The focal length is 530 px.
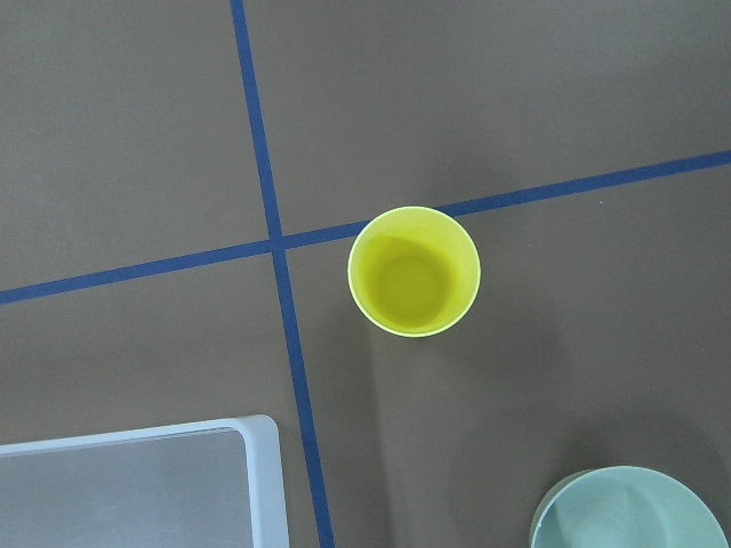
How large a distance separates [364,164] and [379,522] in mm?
256

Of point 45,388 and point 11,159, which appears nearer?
point 45,388

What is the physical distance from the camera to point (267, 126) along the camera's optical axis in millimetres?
409

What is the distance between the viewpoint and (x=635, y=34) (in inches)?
15.83

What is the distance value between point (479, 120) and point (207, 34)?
0.23 m

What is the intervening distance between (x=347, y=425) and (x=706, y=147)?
0.33m

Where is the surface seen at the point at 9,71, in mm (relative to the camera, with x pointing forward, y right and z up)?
(427, -289, 167)

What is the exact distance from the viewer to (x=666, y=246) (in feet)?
1.25

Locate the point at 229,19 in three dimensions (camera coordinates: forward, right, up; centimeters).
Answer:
(42.2, -10.9, 20.5)

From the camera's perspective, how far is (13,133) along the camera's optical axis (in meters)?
0.42

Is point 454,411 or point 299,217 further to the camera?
point 299,217

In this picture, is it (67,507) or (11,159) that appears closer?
(67,507)

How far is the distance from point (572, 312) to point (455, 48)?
0.22 meters

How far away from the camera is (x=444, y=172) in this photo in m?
0.40

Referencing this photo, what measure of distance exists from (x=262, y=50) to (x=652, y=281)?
340mm

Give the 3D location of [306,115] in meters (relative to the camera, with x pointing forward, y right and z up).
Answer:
(0.408, -0.046, 0.124)

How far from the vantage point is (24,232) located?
1.340ft

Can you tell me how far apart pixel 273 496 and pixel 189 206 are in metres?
0.22

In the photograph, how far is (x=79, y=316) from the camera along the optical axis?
397mm

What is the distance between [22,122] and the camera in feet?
1.38

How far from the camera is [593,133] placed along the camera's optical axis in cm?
39.4
